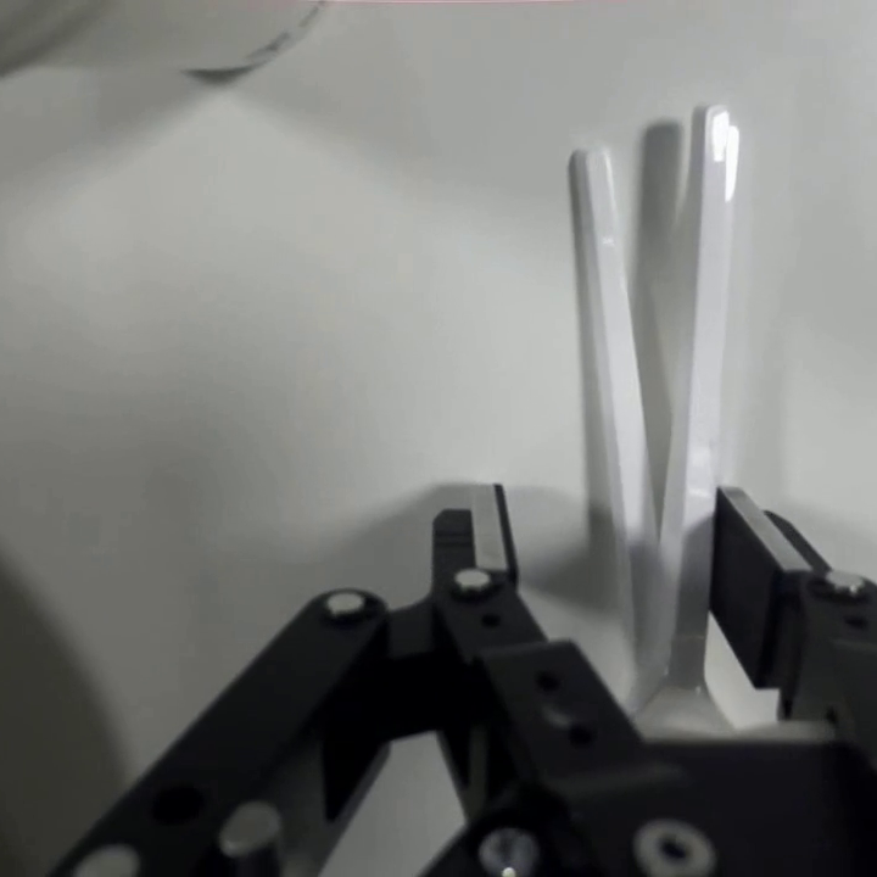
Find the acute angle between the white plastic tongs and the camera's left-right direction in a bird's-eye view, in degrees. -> around 85 deg
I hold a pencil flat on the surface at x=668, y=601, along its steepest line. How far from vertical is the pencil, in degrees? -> around 69 deg
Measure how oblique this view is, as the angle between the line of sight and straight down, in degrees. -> around 18 deg
